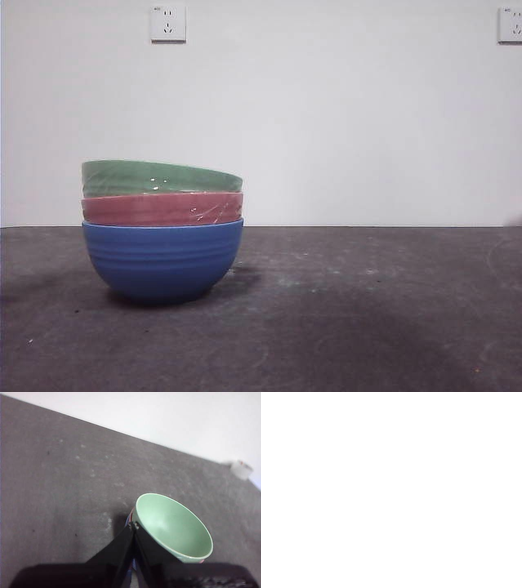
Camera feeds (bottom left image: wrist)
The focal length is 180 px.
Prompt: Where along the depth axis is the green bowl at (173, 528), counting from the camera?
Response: Looks like 39 centimeters.

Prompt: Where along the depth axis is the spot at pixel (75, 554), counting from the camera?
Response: Looks like 33 centimeters.

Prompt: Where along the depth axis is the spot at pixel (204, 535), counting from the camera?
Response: Looks like 35 centimeters.

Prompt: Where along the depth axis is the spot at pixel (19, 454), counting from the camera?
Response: Looks like 45 centimeters.

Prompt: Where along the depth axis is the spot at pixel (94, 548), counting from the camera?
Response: Looks like 35 centimeters.

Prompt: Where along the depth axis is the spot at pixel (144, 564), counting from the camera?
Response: Looks like 8 centimeters.

